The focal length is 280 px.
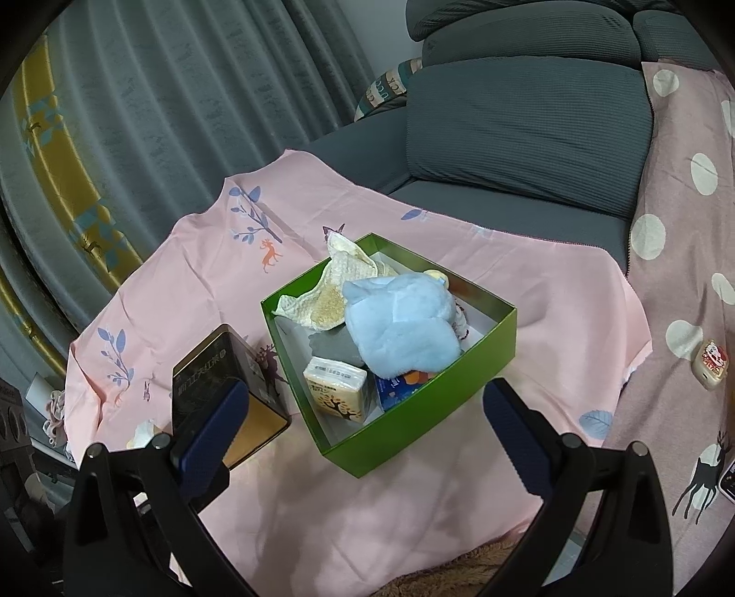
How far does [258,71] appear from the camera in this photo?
0.804 metres

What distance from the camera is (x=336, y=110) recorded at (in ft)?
3.528

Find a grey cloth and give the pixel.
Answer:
(335, 345)

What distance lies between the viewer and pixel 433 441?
22.8cm

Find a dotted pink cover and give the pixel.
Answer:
(684,229)

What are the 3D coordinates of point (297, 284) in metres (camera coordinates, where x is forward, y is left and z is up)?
(0.397, 0.102, 0.024)

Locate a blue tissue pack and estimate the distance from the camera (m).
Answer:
(397,388), 0.237 m

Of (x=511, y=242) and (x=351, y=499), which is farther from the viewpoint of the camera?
(x=511, y=242)

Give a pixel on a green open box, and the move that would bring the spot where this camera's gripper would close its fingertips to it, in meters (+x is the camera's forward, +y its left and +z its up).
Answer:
(459,394), offset (0.101, -0.078, -0.045)

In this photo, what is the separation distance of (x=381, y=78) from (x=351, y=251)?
32.62 inches

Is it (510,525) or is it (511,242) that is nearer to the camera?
(510,525)

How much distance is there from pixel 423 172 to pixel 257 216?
0.442 m

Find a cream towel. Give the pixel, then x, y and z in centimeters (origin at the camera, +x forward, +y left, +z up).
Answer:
(331,294), at (34.5, 4.6, 0.9)

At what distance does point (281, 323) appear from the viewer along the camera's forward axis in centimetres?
41.1

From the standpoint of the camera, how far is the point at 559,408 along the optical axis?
0.204 meters

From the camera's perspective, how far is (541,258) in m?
0.347

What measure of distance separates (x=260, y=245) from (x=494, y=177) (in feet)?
1.800

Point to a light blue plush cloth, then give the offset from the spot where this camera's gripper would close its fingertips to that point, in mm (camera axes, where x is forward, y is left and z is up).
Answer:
(399,326), offset (96, -24, 17)

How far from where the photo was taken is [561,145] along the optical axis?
0.374 metres

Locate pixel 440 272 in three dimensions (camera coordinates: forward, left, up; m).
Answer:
(0.291, -0.075, 0.031)

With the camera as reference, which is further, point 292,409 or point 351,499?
point 292,409

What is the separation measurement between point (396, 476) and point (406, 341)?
123 millimetres

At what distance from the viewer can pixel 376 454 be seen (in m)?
0.213
